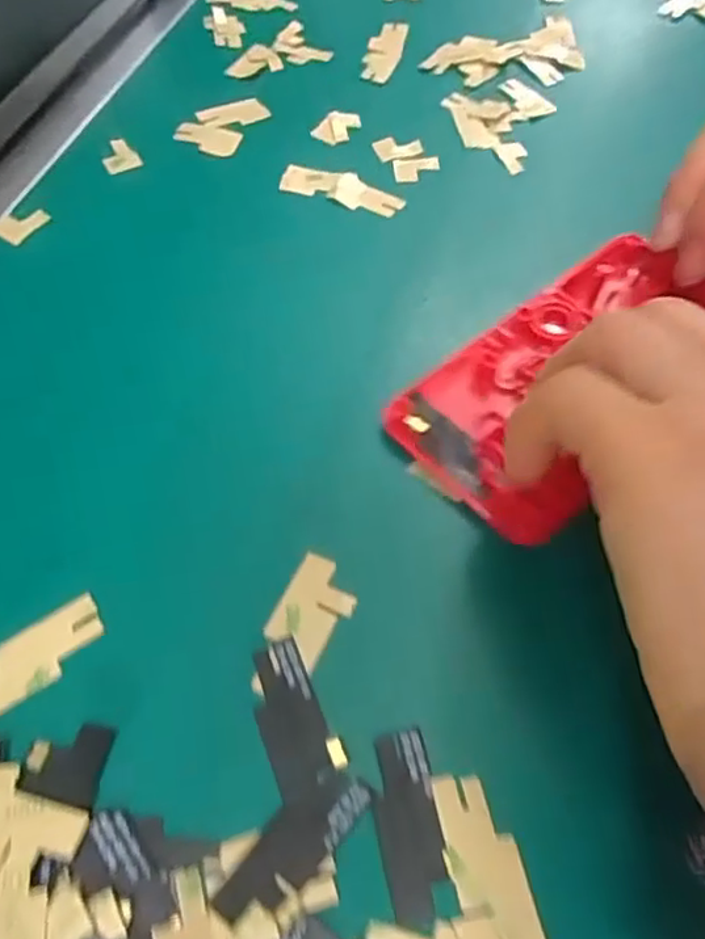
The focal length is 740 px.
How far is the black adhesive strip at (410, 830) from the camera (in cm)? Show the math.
Edges: (391, 732), (426, 932)
Actual size ≈ 4.6 cm
Size in the image = √((426 - 391)² + (932 - 732)²) = 203 px
Depth = focal length × actual size / size in the image = 740 × 4.6 / 203 = 16.8 cm
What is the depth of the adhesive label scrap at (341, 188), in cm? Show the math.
Edges: (283, 172), (405, 206)
Actual size ≈ 4.9 cm
Size in the image = √((405 - 283)² + (206 - 172)²) = 127 px
Depth = focal length × actual size / size in the image = 740 × 4.9 / 127 = 28.6 cm
